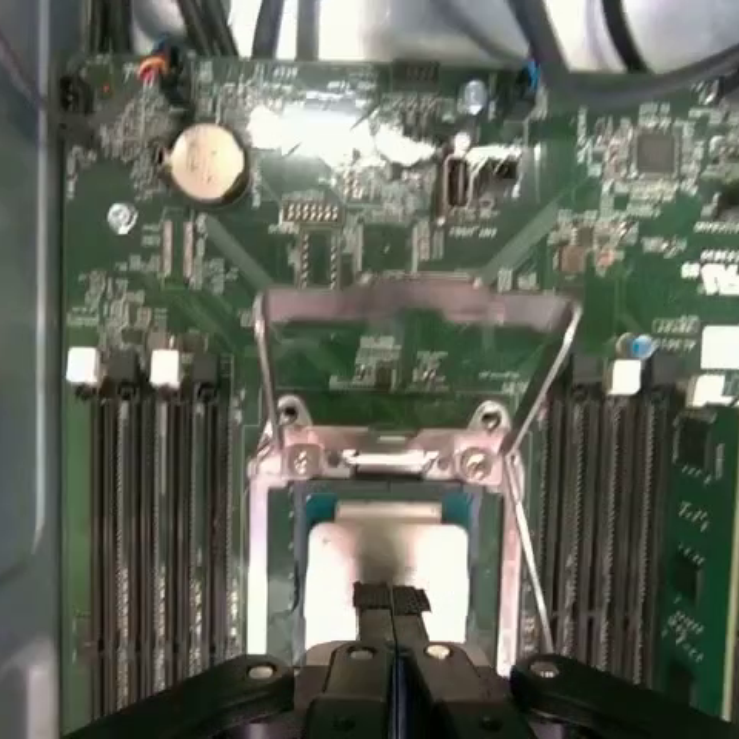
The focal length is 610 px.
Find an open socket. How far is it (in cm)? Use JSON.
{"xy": [260, 551], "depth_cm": 17.0}
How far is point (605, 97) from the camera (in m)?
0.157
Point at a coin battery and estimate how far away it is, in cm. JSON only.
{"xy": [208, 162], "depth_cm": 16.1}
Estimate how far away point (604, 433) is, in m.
0.168
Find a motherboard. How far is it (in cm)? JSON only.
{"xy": [327, 130], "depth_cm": 16.7}
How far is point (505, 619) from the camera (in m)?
0.172
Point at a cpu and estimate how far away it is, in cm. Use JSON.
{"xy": [377, 550], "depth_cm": 16.4}
